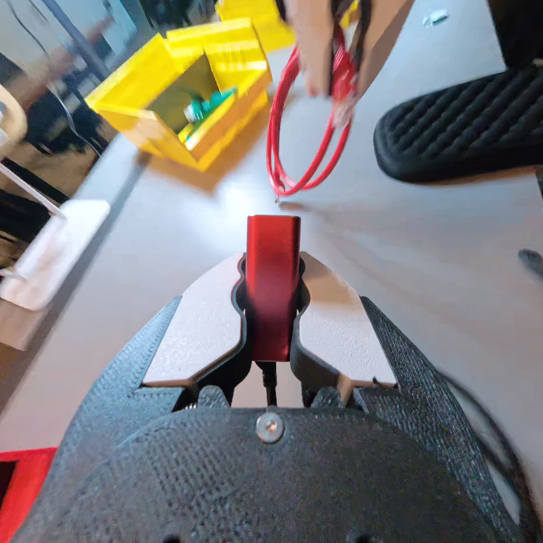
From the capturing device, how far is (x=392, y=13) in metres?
0.11

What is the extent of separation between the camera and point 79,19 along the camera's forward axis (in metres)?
3.71

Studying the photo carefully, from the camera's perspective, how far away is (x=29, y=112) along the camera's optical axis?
1.52m

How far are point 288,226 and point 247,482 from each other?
78 millimetres

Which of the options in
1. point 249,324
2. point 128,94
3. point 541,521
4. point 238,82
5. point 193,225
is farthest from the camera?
point 128,94

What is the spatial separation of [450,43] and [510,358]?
16.81 inches

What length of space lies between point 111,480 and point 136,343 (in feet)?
0.12

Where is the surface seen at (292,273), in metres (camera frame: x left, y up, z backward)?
(-0.009, -0.001, -0.096)

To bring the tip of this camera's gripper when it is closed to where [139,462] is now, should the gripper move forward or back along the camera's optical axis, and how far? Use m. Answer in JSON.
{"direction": "back", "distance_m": 0.100}

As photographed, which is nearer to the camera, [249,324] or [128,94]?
[249,324]

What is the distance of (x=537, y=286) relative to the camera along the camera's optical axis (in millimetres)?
171

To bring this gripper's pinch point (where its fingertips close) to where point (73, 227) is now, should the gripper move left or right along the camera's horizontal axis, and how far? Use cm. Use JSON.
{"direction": "left", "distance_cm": 39.1}

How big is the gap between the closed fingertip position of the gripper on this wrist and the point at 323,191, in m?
0.18

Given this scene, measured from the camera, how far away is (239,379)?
0.08m

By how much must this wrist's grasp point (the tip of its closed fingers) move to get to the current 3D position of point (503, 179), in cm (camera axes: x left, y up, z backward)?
(-21.8, 7.7, -7.0)

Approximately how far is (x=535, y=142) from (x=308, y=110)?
0.28 m

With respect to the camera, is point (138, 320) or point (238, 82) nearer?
point (138, 320)

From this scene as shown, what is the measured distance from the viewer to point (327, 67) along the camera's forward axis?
119 mm

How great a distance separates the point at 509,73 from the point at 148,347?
0.41 m

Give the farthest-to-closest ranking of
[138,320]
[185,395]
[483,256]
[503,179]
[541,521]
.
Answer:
[138,320] > [503,179] > [483,256] > [541,521] > [185,395]

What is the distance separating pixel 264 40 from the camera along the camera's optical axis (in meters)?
0.54

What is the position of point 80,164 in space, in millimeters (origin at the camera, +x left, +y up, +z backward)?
(2142, 1200, -2555)

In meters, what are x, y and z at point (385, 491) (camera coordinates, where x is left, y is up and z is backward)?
(-0.021, -0.040, -0.041)

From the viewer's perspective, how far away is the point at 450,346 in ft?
0.57

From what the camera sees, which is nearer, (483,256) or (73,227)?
(483,256)

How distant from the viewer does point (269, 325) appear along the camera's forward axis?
9.8 cm

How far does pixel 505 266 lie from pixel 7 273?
2.224 ft
